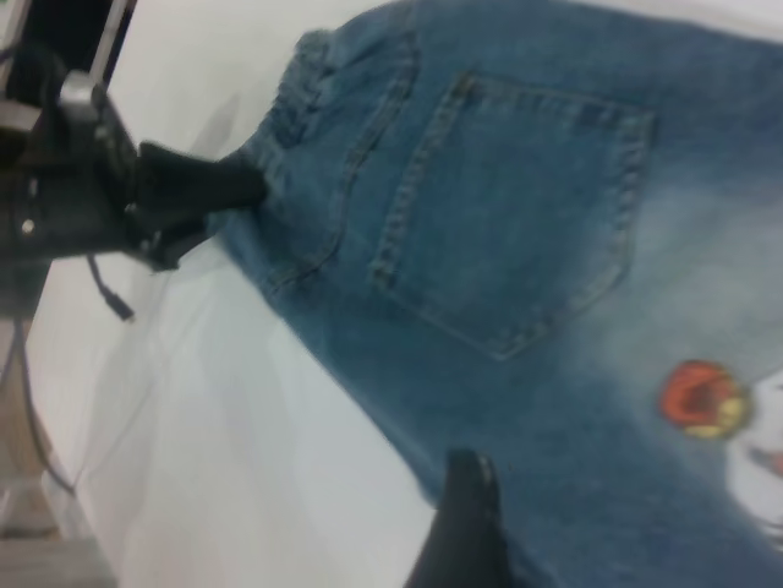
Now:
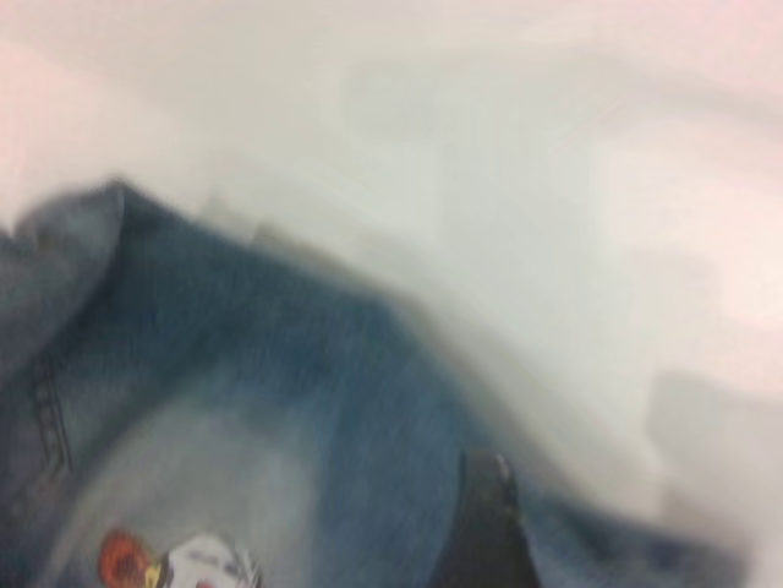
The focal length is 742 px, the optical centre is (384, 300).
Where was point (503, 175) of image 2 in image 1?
out of view
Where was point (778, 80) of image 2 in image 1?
out of view
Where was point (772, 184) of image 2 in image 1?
out of view
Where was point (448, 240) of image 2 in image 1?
out of view
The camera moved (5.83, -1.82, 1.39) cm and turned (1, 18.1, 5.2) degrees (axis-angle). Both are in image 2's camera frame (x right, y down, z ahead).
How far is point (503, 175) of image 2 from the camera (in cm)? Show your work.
Same point in image 1: out of view, so can't triangulate
Estimated depth ≈ 26.3 cm
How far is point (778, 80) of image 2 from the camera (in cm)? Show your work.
Same point in image 1: out of view, so can't triangulate
Estimated depth ≈ 22.7 cm
